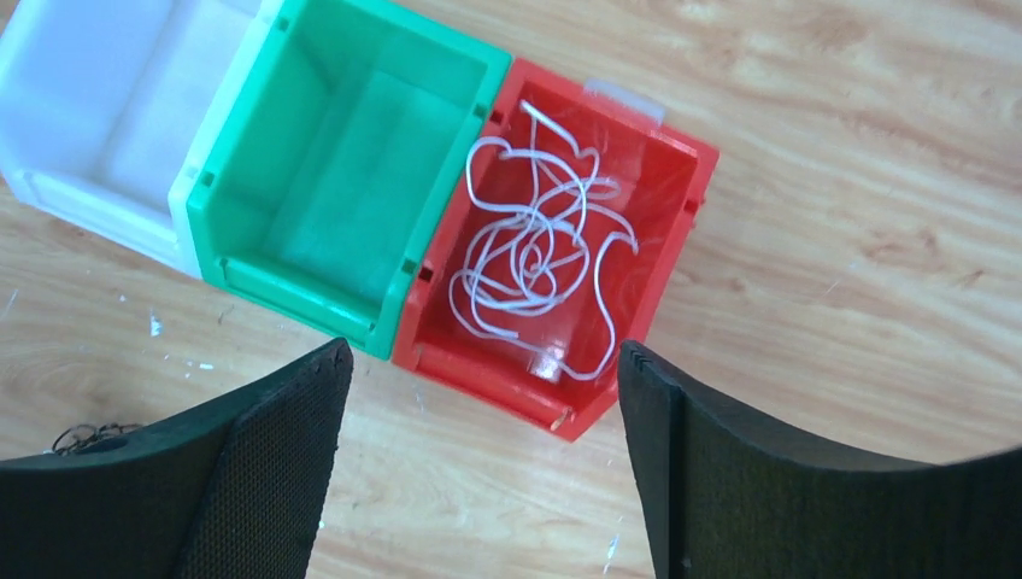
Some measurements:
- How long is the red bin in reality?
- about 0.179 meters
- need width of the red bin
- about 0.118 meters
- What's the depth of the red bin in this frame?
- about 0.330 meters
